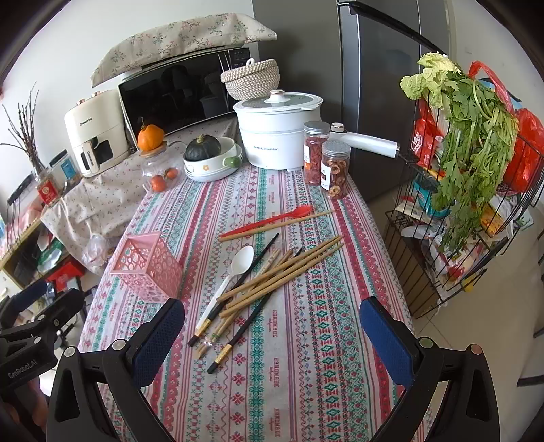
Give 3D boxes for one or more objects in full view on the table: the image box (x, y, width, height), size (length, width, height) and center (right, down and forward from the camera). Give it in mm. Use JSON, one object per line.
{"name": "wooden chopstick", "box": [219, 243, 125, 74], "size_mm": [215, 17, 15], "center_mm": [19, 92, 307]}

